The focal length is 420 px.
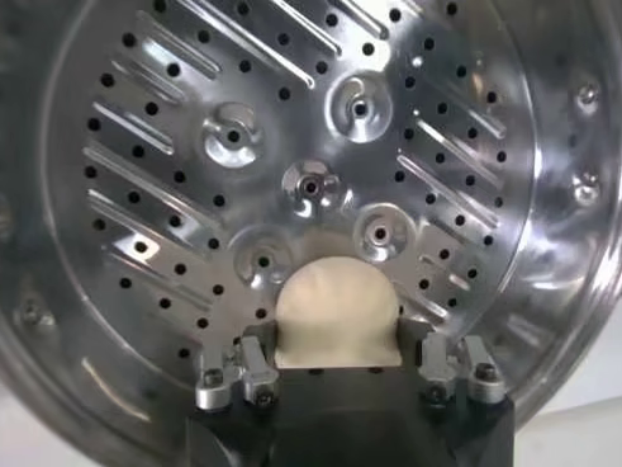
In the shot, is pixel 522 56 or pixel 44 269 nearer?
pixel 44 269

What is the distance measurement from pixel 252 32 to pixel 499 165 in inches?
6.38

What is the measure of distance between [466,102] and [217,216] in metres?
0.160

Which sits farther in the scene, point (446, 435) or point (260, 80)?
point (260, 80)

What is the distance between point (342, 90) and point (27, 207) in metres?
0.169

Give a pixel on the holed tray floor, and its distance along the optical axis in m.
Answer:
(298, 190), 0.241 m

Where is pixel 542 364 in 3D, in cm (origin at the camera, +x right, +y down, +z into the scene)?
(12.2, 6.9, 21.1)

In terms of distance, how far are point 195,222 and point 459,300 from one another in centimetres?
17.0

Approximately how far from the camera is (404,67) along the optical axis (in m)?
0.234

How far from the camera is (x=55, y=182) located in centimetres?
21.6

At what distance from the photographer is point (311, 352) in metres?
0.226

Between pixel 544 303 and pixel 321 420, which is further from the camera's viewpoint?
pixel 544 303

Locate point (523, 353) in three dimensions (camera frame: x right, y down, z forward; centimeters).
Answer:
(12.0, 6.7, 22.8)

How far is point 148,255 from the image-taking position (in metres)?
0.238

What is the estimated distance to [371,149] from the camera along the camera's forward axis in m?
0.241

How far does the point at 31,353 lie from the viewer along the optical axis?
0.577 feet

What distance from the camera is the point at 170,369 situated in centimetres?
24.9

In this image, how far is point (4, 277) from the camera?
179 mm
